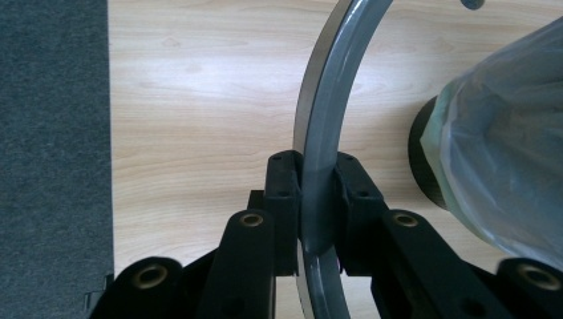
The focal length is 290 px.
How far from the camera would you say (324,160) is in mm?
91

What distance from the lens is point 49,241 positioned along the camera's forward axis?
89.8 cm

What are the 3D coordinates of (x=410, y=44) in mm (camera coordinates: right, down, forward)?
(200, -181, 447)

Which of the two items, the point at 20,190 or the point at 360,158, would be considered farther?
the point at 20,190

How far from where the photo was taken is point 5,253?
87.9 centimetres

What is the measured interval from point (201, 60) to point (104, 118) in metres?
0.73

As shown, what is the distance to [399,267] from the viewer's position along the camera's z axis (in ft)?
0.21

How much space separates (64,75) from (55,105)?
0.343 ft

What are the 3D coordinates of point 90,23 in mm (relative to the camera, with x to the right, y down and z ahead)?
(-640, -458, 955)

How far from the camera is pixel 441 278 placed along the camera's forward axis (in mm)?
55

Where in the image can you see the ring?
[324, 120]

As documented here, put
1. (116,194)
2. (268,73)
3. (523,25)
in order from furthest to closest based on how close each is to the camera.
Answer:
(523,25) → (268,73) → (116,194)

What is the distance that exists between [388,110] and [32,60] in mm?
1105

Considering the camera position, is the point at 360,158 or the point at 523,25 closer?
the point at 360,158

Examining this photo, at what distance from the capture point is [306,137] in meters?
0.09

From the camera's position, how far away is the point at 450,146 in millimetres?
306

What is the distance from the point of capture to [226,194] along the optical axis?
1.266ft

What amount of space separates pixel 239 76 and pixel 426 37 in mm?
302
